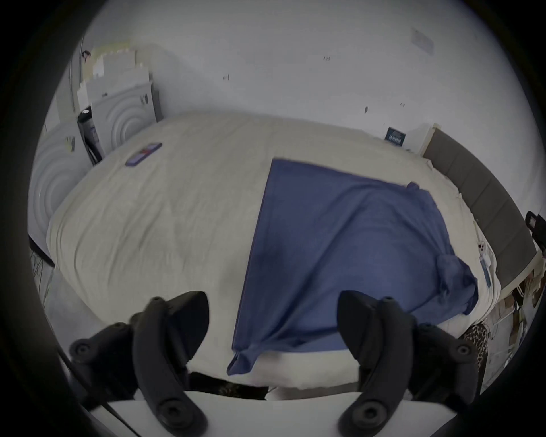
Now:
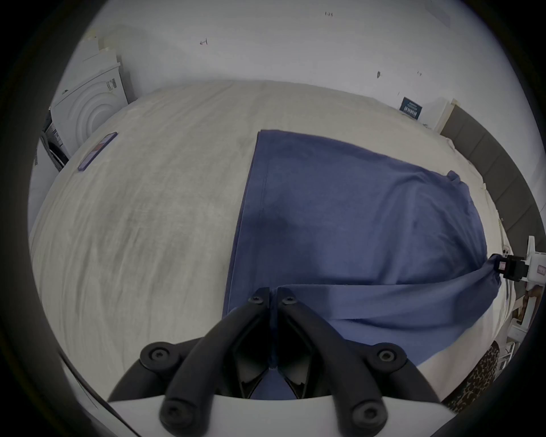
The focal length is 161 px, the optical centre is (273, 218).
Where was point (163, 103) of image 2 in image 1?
[197, 127]
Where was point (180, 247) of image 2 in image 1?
[233, 207]
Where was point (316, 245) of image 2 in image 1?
[299, 209]
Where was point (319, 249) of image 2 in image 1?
[300, 211]
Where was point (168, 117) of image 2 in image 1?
[208, 140]
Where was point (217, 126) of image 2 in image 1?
[246, 152]
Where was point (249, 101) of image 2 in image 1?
[264, 136]
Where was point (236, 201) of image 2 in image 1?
[261, 190]
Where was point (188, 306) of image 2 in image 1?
[238, 230]
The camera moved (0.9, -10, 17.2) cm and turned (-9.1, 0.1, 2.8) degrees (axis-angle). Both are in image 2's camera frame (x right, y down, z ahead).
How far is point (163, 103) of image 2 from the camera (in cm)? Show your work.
Match in image 1: (197, 127)
Lens distortion: too large to triangulate
Estimated depth ≈ 40.0 cm
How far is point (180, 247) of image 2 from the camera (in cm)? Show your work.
Match in image 1: (233, 207)
Lens distortion: too large to triangulate
Estimated depth ≈ 14.3 cm
